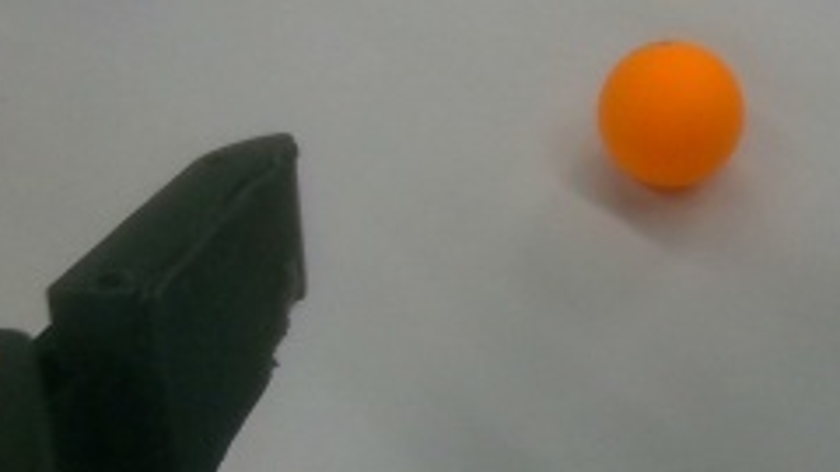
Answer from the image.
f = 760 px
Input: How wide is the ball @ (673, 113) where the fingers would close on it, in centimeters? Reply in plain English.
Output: To grasp the ball @ (673, 113), the gripper must open about 3.8 cm.
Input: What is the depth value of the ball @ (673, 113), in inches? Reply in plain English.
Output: In this image, the depth of the ball @ (673, 113) is roughly 7.8 in.
